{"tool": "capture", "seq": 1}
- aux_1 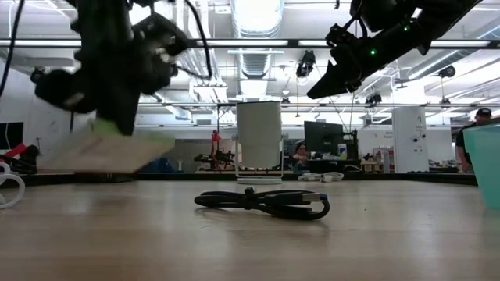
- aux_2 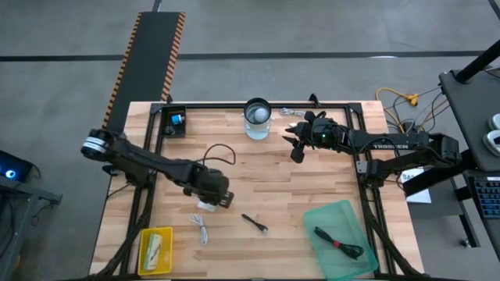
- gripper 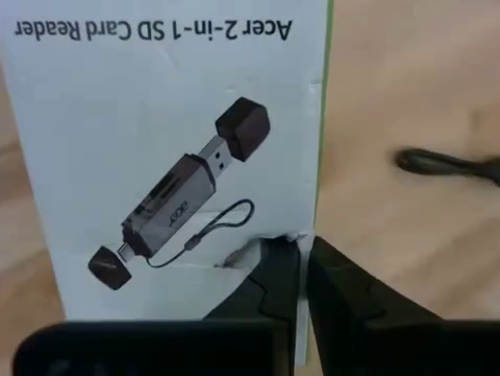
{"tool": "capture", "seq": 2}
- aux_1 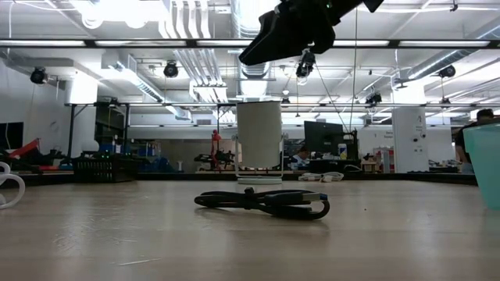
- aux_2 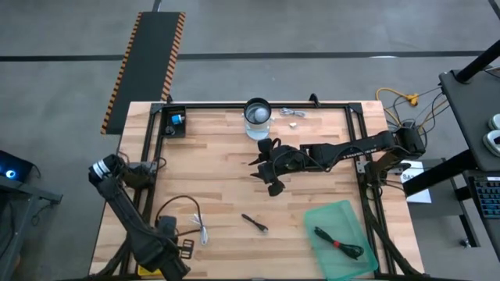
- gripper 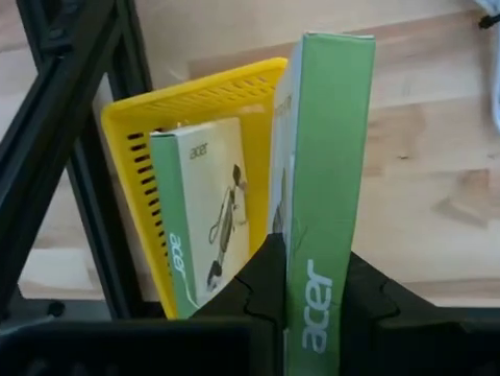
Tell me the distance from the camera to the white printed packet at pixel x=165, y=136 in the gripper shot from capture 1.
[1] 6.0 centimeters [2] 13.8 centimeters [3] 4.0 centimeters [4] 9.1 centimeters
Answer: [4] 9.1 centimeters
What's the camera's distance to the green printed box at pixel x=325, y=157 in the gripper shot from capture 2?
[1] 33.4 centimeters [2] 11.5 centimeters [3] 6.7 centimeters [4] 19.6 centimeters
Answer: [3] 6.7 centimeters
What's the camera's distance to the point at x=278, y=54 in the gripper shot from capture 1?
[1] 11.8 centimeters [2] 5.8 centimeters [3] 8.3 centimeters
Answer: [3] 8.3 centimeters
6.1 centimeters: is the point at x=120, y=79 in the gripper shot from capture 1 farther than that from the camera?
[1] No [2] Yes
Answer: [2] Yes
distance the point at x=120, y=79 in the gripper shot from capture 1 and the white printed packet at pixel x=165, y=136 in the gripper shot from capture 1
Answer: 1.7 centimeters
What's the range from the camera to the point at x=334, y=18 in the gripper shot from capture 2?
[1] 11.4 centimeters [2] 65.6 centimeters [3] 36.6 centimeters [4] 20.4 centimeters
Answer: [4] 20.4 centimeters
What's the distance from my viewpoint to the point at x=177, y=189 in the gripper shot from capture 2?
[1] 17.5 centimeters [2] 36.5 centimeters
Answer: [1] 17.5 centimeters
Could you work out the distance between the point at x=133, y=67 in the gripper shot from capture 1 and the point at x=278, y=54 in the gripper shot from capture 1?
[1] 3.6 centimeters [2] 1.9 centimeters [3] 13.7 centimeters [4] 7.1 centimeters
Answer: [1] 3.6 centimeters
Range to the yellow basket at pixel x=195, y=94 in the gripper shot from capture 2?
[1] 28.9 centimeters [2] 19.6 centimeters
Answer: [2] 19.6 centimeters
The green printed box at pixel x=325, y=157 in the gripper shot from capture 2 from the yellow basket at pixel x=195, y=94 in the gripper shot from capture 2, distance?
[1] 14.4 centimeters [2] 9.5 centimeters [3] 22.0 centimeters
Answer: [1] 14.4 centimeters
